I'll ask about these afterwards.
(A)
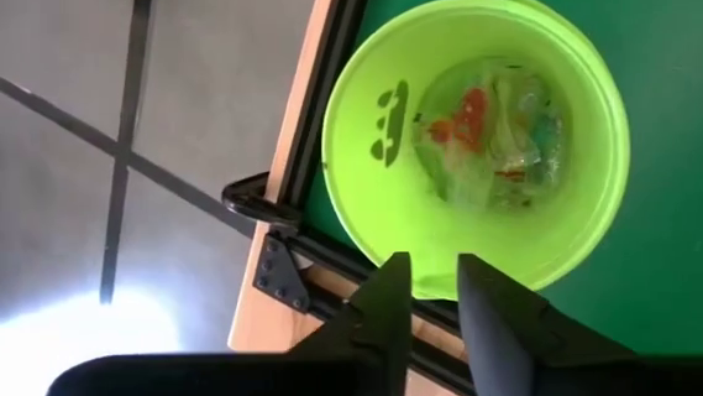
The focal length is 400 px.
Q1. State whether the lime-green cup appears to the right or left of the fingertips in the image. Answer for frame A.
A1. right

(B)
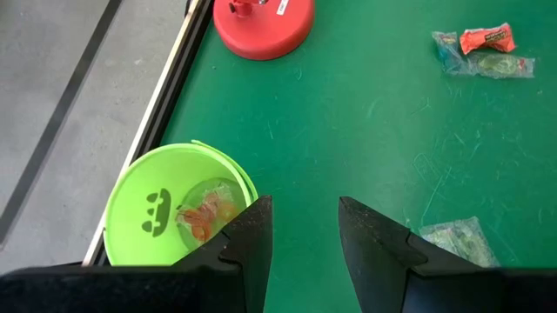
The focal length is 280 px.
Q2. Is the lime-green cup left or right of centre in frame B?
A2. left

